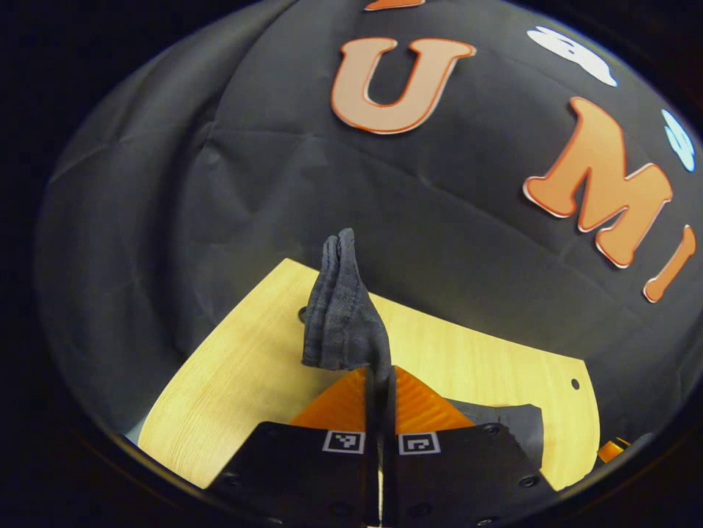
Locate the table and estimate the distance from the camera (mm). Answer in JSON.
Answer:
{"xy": [243, 367], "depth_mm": 403}

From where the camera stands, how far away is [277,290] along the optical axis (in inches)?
24.31

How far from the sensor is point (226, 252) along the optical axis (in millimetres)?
753

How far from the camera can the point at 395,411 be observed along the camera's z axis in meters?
0.087

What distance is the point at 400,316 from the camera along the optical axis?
65.3 centimetres

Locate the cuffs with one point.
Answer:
(342,315)

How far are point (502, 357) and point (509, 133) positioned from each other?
2.317ft

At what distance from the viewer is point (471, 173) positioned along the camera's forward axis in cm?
43.0

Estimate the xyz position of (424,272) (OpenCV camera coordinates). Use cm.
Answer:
(19.7, 2.6, 61.3)

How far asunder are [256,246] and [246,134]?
1.371 feet

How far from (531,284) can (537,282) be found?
0.068ft

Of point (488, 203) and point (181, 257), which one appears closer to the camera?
point (488, 203)

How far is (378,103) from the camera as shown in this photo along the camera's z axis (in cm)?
43.1

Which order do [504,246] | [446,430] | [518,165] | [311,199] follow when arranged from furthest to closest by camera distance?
1. [311,199]
2. [504,246]
3. [518,165]
4. [446,430]

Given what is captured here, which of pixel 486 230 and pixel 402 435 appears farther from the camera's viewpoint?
pixel 486 230

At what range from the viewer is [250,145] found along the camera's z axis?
55.8 cm

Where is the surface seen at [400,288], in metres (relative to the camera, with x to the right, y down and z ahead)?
(0.143, 0.082, 0.675)

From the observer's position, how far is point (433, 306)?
0.664 m

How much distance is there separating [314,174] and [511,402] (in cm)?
89.7
